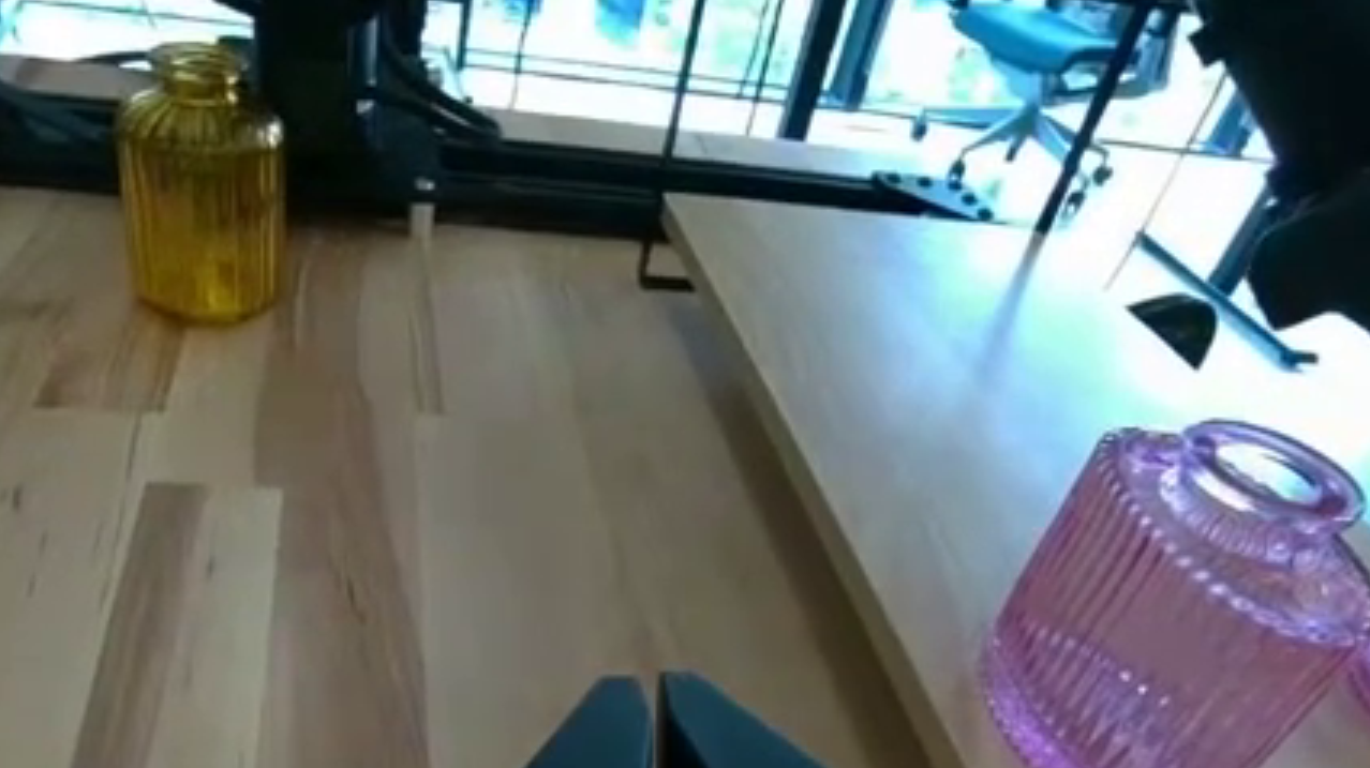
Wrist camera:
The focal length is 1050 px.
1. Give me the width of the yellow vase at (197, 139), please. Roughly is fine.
About 6 cm.
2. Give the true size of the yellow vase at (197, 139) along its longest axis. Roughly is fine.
About 10 cm.
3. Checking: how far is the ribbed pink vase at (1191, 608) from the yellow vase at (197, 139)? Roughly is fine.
About 35 cm.
